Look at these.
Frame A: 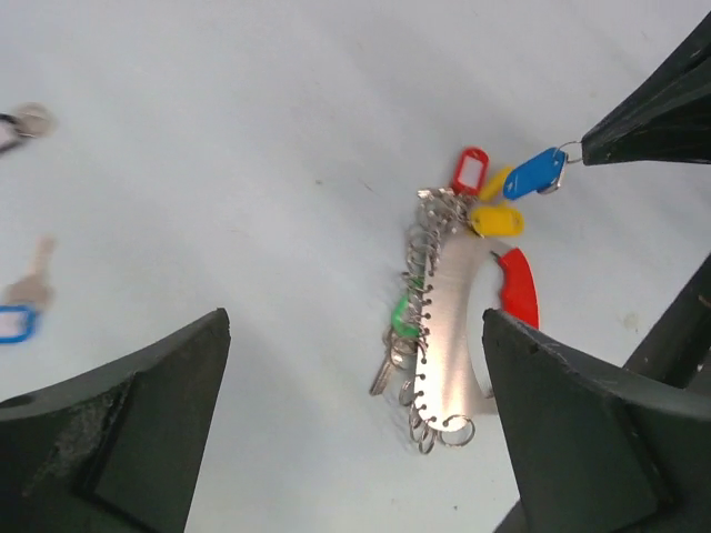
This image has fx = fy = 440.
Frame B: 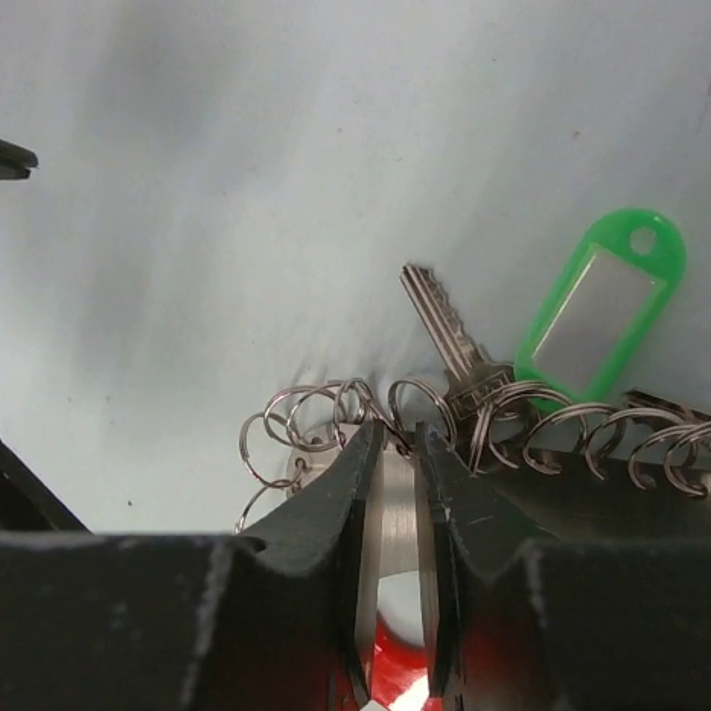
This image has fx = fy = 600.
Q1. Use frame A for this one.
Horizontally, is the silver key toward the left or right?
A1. left

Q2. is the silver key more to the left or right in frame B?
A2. right

